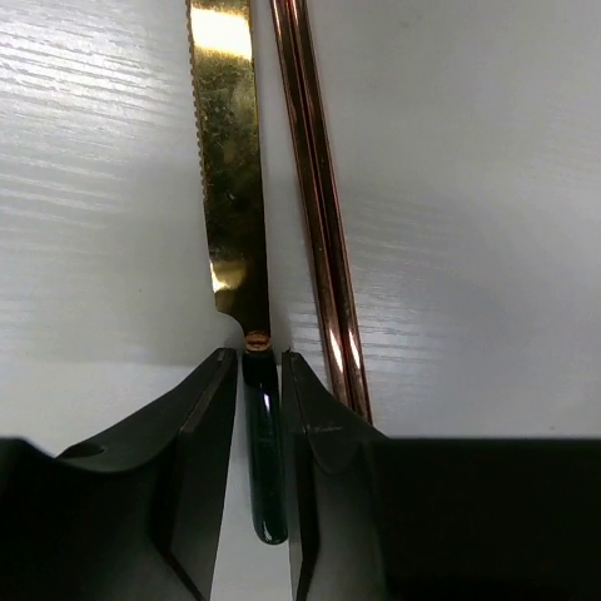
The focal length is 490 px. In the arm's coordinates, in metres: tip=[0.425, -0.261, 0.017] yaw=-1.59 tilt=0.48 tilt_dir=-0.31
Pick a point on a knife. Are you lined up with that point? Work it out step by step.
Knife: at (219, 25)
Where the gripper would land: (254, 359)
Offset right in the picture ≈ -0.007 m
Offset up in the picture ≈ 0.089 m
Picture right, in the arm's axes = (cos(yaw), sin(yaw)) = (cos(-1.59), sin(-1.59)) = (-0.019, -1.000)
Picture up, in the arm's axes = (-sin(yaw), cos(yaw)) = (1.000, -0.019)
Move = offset right × picture right + offset up × picture up = -0.007 × (-0.019, -1.000) + 0.089 × (1.000, -0.019) = (0.089, 0.005) m
New position = tip + move = (0.425, -0.261) + (0.089, 0.005) = (0.514, -0.256) m
Length of the move = √(0.089² + 0.005²) = 0.089 m
Lined up (within 0.02 m)? 0.089 ≥ 0.02, so no
